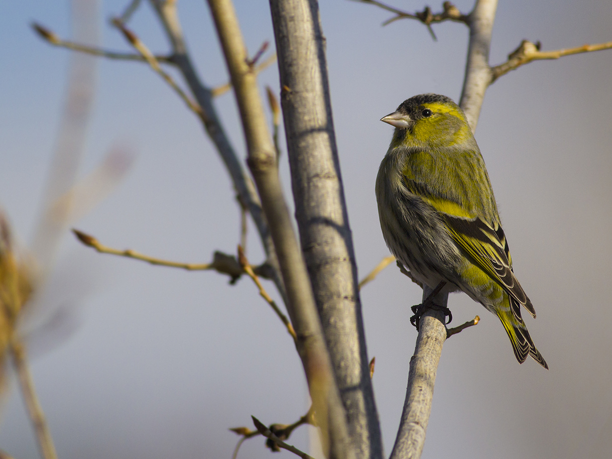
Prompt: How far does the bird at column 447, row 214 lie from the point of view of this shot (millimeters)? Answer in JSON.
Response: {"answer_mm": 396}

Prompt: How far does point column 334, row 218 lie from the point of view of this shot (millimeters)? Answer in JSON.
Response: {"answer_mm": 249}

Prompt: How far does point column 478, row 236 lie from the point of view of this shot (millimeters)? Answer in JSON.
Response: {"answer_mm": 388}

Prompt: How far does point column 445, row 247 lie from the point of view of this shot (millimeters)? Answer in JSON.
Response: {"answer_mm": 386}

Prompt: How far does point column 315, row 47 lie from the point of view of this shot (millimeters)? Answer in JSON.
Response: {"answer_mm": 258}

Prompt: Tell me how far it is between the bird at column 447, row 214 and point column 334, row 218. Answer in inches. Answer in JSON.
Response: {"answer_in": 6.2}

